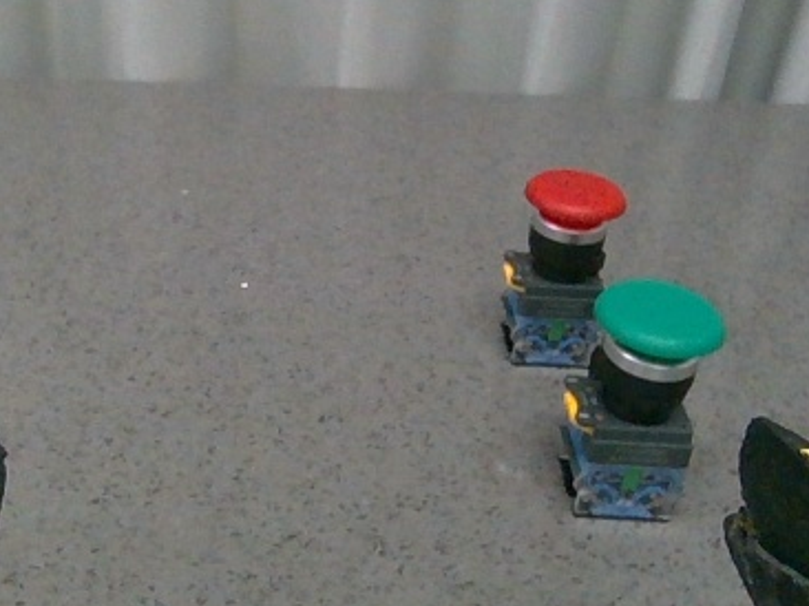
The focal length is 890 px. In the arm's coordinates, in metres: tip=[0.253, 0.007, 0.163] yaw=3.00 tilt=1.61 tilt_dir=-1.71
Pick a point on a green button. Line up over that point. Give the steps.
Green button: at (637, 399)
Where the gripper would land: below the picture
Gap right in the picture: about 0.104 m
Gap up in the picture: about 0.136 m
Picture right, in the arm's axes = (cos(yaw), sin(yaw)) = (cos(3.00), sin(3.00)) = (-0.990, 0.141)
Picture up, in the arm's axes = (-sin(yaw), cos(yaw)) = (-0.141, -0.990)
Move = gap right * picture right + gap up * picture up = 0.104 * (-0.990, 0.141) + 0.136 * (-0.141, -0.990) = (-0.122, -0.120) m
New position = tip + move = (0.253, 0.007) + (-0.122, -0.120) = (0.131, -0.113) m
Distance to move = sqrt((-0.122)^2 + (-0.120)^2) = 0.171 m
Already lined up (within 0.02 m)? 0.171 >= 0.02, so no
